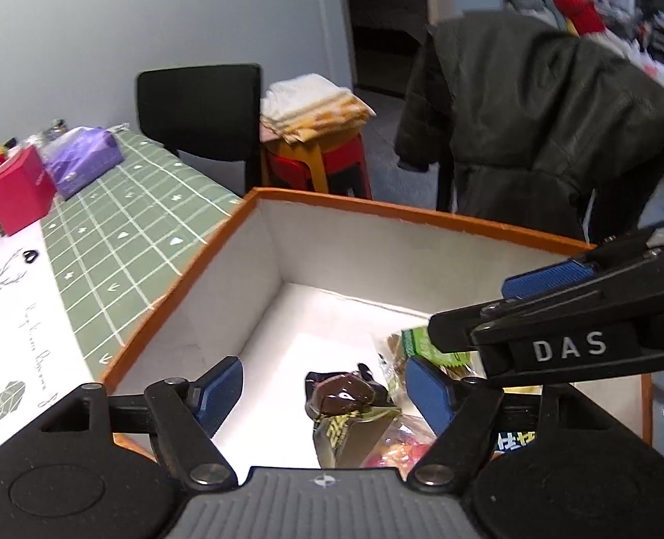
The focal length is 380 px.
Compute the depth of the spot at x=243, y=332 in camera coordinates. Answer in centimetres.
roughly 32.1 centimetres
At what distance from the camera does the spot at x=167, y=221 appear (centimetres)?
roughly 48.4 centimetres
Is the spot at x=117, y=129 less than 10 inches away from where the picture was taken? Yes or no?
no
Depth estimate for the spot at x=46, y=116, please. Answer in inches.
roughly 28.0 inches
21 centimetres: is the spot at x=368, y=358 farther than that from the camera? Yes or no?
yes
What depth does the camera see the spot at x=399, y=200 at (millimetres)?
roughly 1637 millimetres
